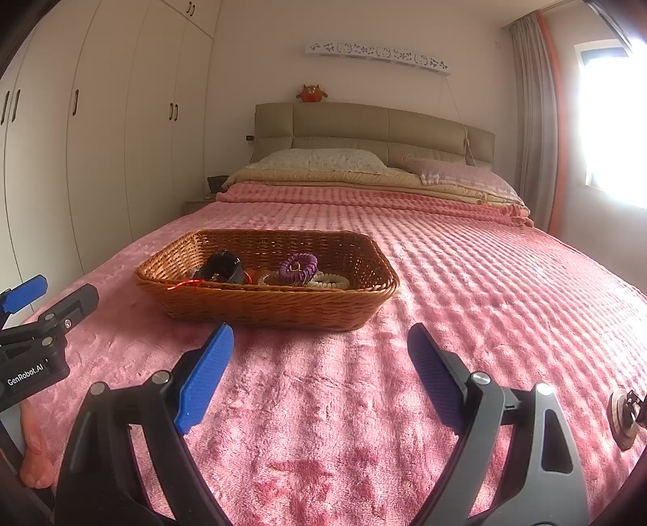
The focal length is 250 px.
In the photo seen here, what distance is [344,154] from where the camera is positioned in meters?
1.240

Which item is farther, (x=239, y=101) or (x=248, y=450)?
(x=239, y=101)

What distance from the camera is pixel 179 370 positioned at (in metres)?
0.070

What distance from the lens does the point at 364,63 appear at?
1.479 metres

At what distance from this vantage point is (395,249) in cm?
51.0

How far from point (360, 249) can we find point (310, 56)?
1.959 meters

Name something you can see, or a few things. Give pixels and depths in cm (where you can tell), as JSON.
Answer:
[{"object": "purple coil band", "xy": [298, 266]}, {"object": "woven wicker basket", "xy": [266, 307], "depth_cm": 22.6}, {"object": "cream coil band", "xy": [330, 279]}, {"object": "black watch", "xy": [222, 265], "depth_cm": 28.8}, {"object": "red string", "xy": [184, 283]}]

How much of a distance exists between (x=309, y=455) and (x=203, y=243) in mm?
345

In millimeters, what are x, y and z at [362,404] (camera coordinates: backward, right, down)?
(-174, 32, 112)

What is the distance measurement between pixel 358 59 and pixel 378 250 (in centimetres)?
197.2

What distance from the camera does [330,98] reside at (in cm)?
161.3

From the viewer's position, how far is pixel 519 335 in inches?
9.36

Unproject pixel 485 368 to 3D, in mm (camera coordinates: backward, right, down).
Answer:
(-197, 165, 107)

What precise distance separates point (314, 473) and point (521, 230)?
1.251 meters

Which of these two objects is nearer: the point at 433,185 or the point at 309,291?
the point at 309,291

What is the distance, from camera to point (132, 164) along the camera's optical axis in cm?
101.5

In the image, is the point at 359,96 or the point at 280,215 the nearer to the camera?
the point at 280,215

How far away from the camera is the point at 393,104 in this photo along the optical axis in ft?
5.251
